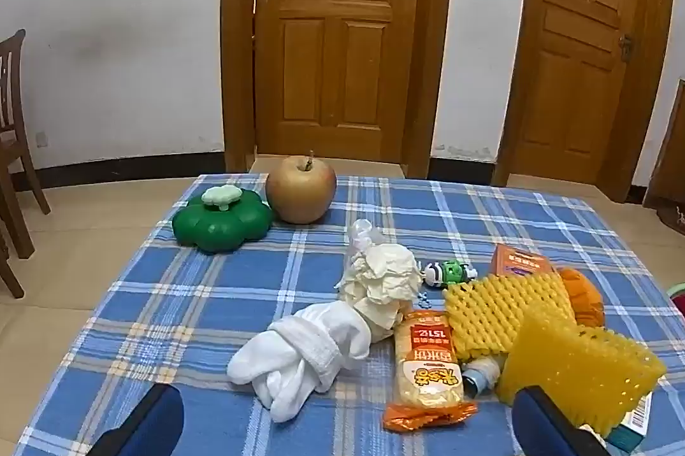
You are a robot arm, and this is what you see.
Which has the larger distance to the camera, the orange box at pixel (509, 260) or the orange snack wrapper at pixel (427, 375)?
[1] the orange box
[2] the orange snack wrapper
[1]
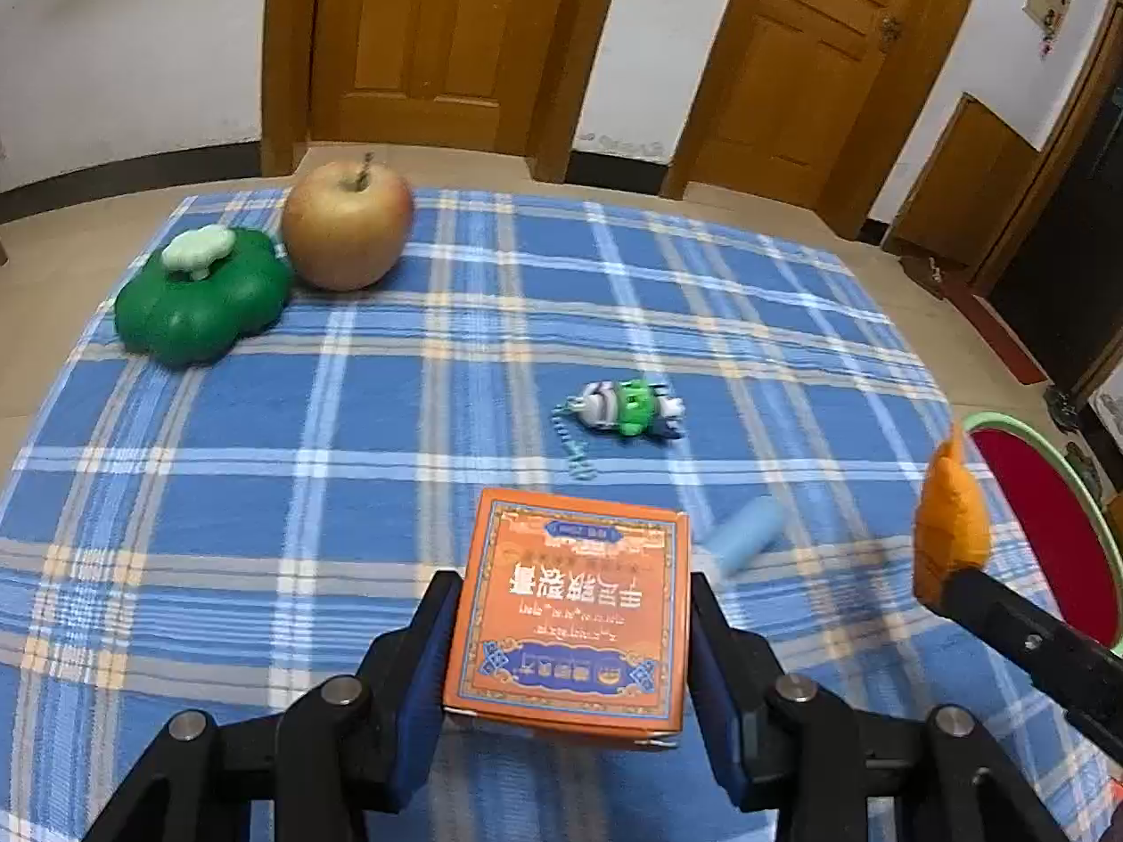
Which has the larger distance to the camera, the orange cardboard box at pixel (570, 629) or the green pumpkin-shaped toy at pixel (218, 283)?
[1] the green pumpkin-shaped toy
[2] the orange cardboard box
[1]
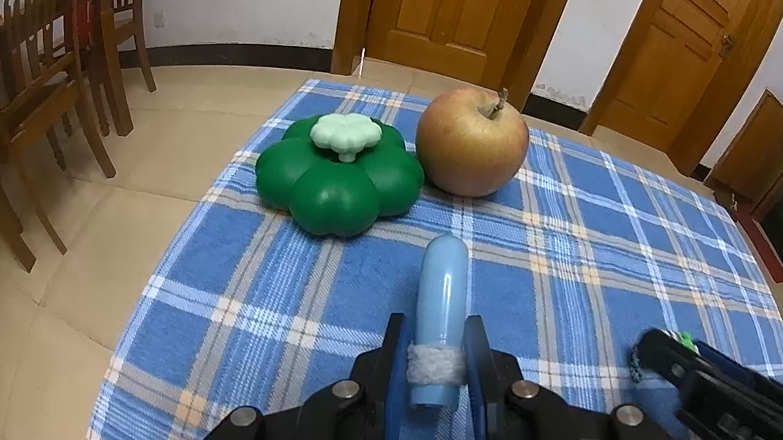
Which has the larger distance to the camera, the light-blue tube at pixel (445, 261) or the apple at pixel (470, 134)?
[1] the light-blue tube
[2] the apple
[2]
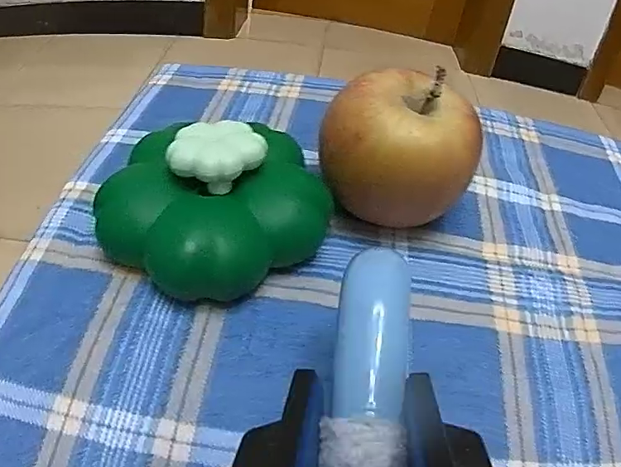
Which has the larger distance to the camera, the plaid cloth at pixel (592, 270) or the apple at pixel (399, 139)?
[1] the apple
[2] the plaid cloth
[2]
